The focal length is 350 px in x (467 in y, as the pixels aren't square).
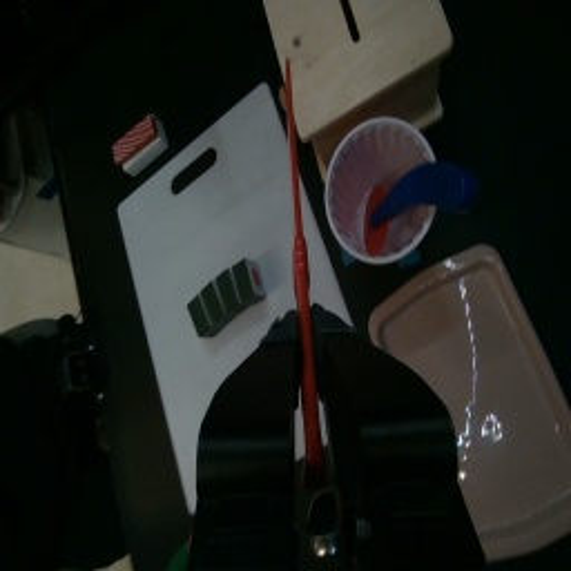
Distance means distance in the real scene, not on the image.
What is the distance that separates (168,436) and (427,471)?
18.48 inches

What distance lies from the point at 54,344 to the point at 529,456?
2.138ft

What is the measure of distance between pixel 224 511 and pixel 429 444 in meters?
0.043

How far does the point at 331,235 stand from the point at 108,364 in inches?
14.32

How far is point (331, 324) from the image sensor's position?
0.119 metres

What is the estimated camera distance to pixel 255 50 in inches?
19.37

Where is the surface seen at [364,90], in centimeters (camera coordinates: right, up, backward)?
(7.2, 13.8, -32.5)

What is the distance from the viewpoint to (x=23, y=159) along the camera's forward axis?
3.346ft

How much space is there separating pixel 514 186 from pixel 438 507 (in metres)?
0.393

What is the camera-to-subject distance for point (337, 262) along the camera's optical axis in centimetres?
42.9

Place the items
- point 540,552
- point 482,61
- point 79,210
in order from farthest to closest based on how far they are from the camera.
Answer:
point 79,210, point 482,61, point 540,552

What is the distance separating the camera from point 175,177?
515 millimetres

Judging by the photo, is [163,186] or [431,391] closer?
[431,391]

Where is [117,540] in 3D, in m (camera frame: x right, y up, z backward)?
(-0.290, -0.324, -0.586)

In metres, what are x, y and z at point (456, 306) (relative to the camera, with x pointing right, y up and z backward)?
(0.186, -0.017, -0.383)

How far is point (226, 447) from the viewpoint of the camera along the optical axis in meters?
0.070

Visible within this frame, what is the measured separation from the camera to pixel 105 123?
572mm

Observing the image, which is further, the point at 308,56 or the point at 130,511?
the point at 130,511

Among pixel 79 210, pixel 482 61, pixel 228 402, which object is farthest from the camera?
pixel 79 210

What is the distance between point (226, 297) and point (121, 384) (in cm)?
21.4

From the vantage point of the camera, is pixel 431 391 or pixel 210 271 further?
pixel 210 271

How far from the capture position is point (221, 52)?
51.1 centimetres

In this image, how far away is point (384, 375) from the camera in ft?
0.287
